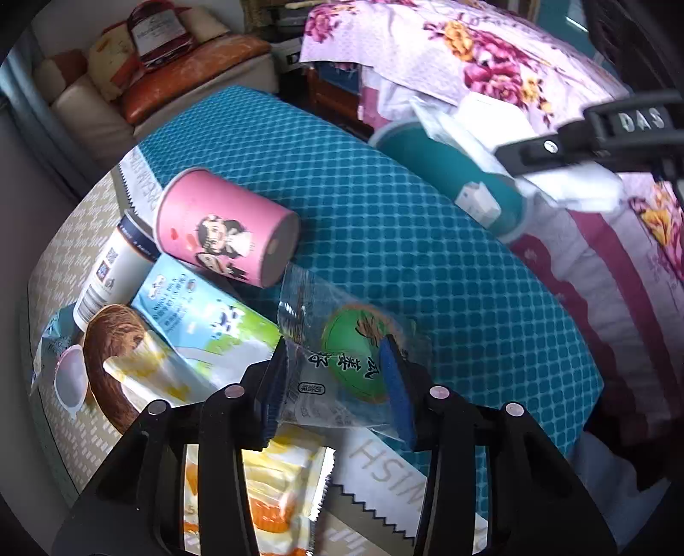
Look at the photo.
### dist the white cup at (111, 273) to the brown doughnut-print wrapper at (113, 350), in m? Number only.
0.06

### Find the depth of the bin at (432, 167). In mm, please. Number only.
410

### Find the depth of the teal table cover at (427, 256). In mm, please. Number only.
185

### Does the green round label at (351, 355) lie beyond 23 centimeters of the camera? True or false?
False

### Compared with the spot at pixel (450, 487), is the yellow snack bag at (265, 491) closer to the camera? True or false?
False

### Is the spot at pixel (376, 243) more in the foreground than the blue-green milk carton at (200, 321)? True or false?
False

